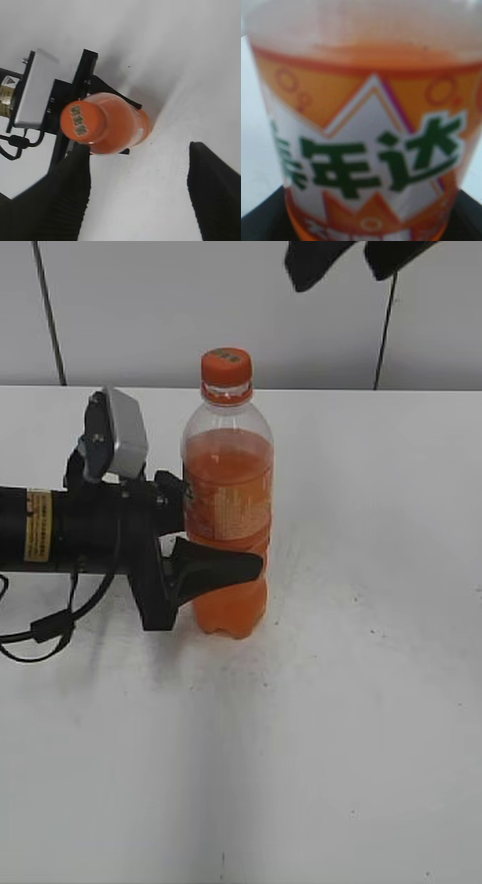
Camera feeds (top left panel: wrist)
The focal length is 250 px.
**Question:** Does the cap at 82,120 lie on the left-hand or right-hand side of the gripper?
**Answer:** left

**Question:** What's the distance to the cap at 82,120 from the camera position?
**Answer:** 0.177 m

